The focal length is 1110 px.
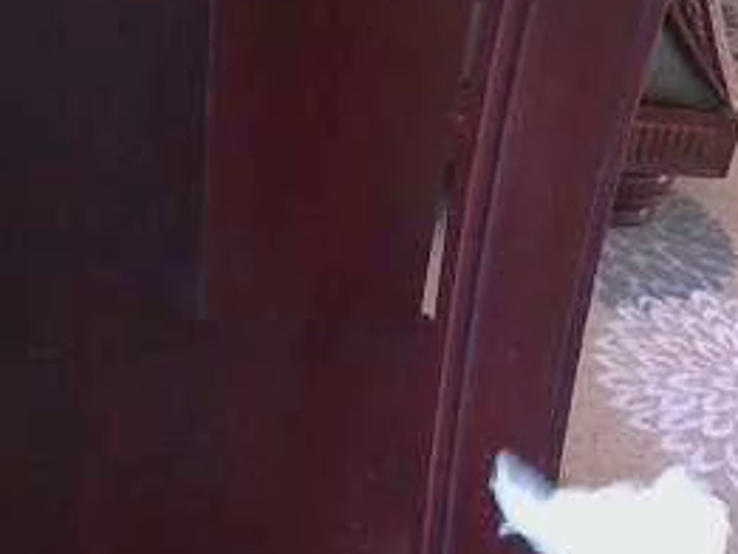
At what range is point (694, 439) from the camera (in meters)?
0.98

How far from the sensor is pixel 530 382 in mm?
522

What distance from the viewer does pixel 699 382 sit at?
105.8cm

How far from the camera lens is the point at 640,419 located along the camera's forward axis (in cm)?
100.0

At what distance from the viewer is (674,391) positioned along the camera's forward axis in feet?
3.41
